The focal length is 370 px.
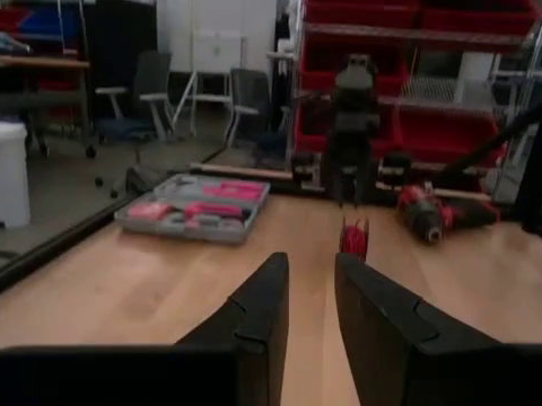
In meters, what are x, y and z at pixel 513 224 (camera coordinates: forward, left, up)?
(0.694, -0.469, -0.043)

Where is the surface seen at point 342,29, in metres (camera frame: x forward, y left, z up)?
(1.832, -0.361, 0.871)

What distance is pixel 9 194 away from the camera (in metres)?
2.264

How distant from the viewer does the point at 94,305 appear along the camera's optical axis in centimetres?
38.2

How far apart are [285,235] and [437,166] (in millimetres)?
1692

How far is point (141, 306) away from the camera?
1.264ft

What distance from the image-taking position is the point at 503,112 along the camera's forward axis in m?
1.995

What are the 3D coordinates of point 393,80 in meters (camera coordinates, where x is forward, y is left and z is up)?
(1.897, -0.640, 0.639)

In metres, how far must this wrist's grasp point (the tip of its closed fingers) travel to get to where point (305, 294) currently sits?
0.329

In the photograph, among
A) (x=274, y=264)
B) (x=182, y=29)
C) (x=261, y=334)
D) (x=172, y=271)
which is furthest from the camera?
(x=182, y=29)

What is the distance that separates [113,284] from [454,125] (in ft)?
6.948

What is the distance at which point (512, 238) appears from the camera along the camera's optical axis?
63.1cm

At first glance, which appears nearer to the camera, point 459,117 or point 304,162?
point 304,162

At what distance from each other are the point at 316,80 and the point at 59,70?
3.081m

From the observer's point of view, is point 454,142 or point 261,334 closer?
point 261,334

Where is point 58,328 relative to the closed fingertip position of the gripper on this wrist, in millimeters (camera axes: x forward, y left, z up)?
(234, 212, -98)

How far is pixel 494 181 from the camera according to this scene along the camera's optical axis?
6.485ft

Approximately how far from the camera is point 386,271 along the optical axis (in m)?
0.491

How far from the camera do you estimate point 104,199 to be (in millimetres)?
2896

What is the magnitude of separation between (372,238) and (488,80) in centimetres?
215.5

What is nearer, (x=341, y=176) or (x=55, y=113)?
(x=341, y=176)

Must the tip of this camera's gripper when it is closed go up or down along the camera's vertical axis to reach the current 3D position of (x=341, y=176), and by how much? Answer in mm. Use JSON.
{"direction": "up", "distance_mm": 61}

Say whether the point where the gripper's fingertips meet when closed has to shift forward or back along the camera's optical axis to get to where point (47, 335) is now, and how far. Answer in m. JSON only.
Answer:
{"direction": "forward", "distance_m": 0.225}

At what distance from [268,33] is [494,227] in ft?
15.981

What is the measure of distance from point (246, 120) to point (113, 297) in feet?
10.068

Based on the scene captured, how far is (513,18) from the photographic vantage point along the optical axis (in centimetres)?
170.4

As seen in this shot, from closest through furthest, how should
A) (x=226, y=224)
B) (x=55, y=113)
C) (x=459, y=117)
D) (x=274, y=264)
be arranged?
(x=274, y=264) → (x=226, y=224) → (x=459, y=117) → (x=55, y=113)
